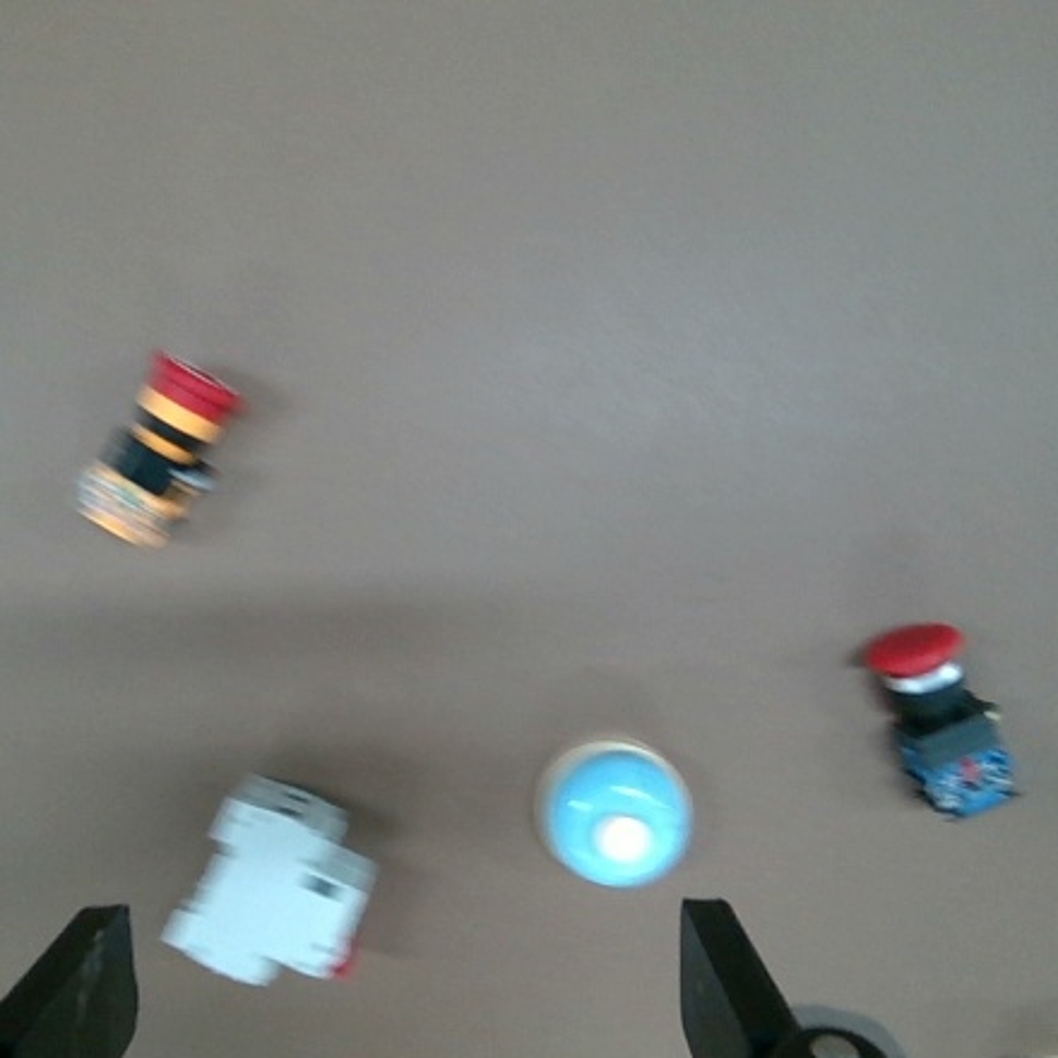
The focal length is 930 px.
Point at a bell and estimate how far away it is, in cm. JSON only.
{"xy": [616, 809], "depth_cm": 38.4}
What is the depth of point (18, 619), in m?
0.425
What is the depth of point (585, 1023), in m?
0.434
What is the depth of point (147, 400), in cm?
38.5
